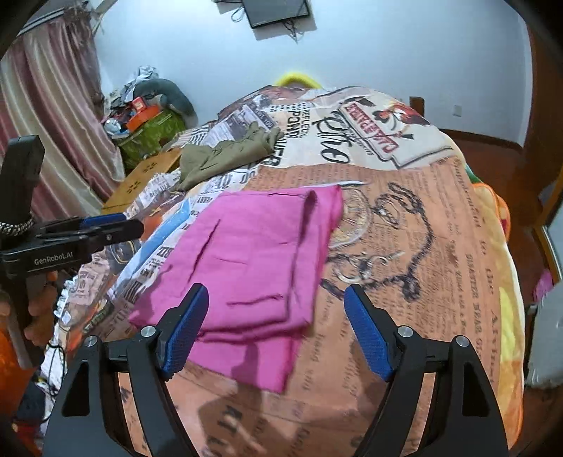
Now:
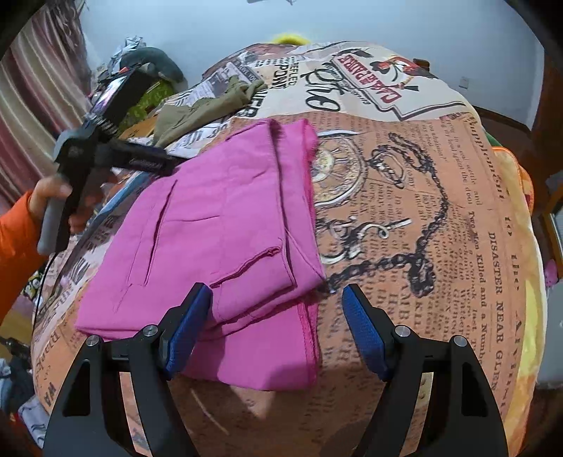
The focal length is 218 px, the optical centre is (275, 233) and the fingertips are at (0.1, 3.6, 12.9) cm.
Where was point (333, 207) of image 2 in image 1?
[350, 245]
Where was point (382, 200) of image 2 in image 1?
[384, 239]
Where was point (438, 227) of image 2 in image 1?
[423, 255]
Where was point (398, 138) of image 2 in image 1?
[396, 187]
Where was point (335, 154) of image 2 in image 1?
[348, 204]
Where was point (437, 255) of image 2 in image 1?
[422, 275]
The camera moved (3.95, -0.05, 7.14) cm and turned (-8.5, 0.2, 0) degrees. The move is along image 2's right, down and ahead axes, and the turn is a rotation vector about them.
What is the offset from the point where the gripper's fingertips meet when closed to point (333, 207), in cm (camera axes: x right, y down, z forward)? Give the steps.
Match in image 1: (350, 245)
Lens distortion: too large to triangulate
Depth ≈ 17.1 cm
Right of the camera ≈ 4.7 cm
Down from the camera ≈ -2.1 cm
Offset = (right, down, depth) - fingertips = (4.7, -2.1, 17.1) - (0.1, 3.6, 12.9) = (4.6, -5.7, 4.2) cm
Between the fingers? no
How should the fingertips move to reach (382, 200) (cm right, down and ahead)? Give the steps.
Match in image 1: (384, 239)
Lens distortion: small
Without the rotation = (384, 239) rotated by (8.5, -0.2, 0) degrees = (384, 207)
Shift in y = 207 - 200 = 7 px, too small to triangulate
Depth ≈ 17.2 cm
Right of the camera ≈ 9.4 cm
Down from the camera ≈ -2.9 cm
Offset = (right, down, depth) - fingertips = (9.4, -2.9, 17.2) - (0.1, 3.6, 12.9) = (9.3, -6.5, 4.3) cm
Between the fingers? no
